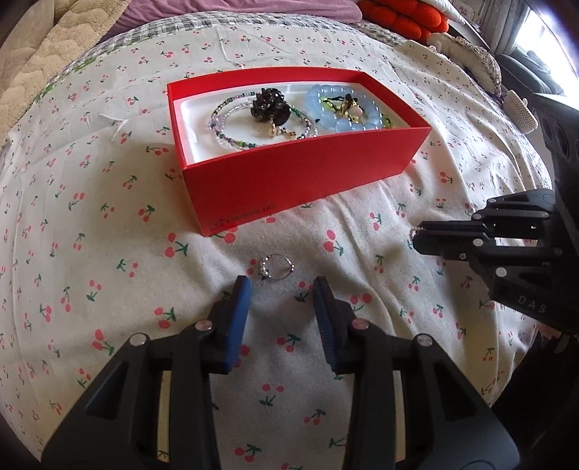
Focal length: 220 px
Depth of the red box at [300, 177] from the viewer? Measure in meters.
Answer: 0.119 m
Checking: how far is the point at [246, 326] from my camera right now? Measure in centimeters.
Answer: 10.6 cm
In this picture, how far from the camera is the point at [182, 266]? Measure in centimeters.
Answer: 11.0 cm
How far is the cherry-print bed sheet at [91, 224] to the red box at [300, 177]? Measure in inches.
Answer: 5.6 in
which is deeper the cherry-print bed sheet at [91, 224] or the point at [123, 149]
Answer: The point at [123, 149]
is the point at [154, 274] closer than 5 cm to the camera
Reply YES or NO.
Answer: NO
